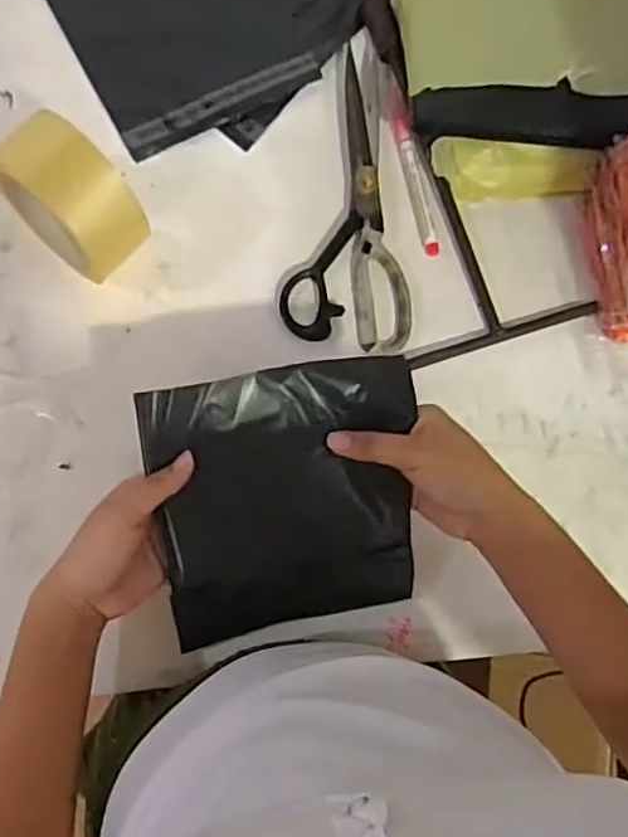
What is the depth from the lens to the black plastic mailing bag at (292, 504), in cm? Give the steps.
Edge pixels: (142, 466), (417, 414)
Physical size parallel to the image plane ≈ 18.4 cm
Size in the image = √((417 - 142)² + (466 - 414)²) = 280 px
Focal length ≈ 700 px
Distance from the camera = focal length × physical size / size in the image = 700 × 18.4 / 280 = 46.0 cm
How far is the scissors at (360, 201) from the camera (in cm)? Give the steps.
Edge pixels: (357, 65), (357, 337)
Physical size parallel to the image plane ≈ 21.4 cm
Size in the image = 337 - 65 = 272 px
Distance from the camera = focal length × physical size / size in the image = 700 × 21.4 / 272 = 55.1 cm
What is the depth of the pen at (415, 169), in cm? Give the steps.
Edge pixels: (387, 80), (436, 257)
Physical size parallel to the image plane ≈ 14.6 cm
Size in the image = √((436 - 387)² + (257 - 80)²) = 184 px
Distance from the camera = focal length × physical size / size in the image = 700 × 14.6 / 184 = 55.5 cm
